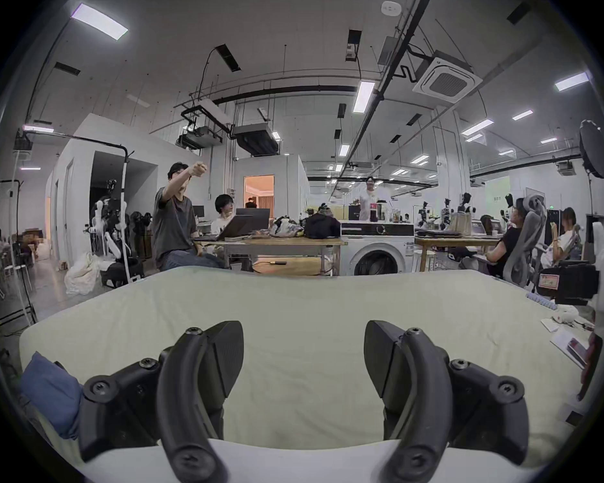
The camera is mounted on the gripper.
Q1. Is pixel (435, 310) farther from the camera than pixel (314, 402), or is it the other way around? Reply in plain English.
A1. Pixel (435, 310) is farther.

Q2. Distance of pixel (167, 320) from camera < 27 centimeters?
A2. no

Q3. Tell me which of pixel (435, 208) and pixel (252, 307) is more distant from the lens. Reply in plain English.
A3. Pixel (435, 208), by depth.

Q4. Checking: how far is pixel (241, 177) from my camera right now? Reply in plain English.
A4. It's roughly 605.6 centimeters from the lens.

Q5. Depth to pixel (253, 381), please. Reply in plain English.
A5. I'd say 26.9 centimeters.

